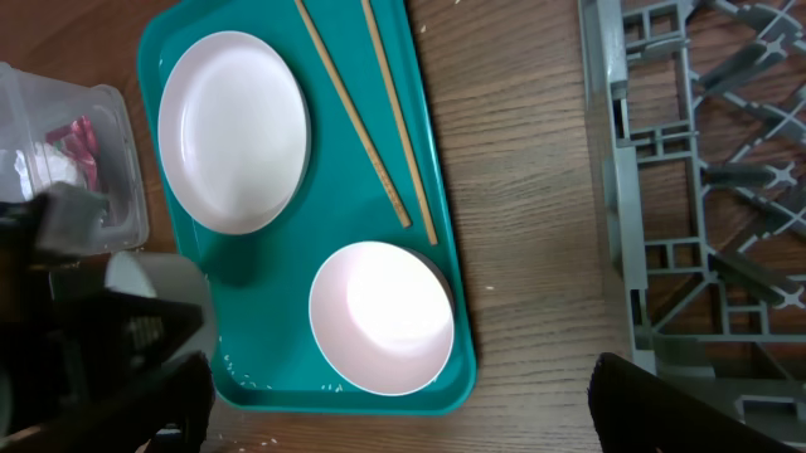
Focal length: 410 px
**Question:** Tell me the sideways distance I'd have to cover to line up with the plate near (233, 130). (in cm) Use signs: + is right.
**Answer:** -16.4

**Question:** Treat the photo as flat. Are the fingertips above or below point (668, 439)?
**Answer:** Above.

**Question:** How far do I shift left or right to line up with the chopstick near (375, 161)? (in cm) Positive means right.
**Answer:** -2.1

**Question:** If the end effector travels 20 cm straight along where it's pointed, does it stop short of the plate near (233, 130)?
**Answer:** Yes.

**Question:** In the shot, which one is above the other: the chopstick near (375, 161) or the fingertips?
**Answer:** The chopstick near (375, 161).

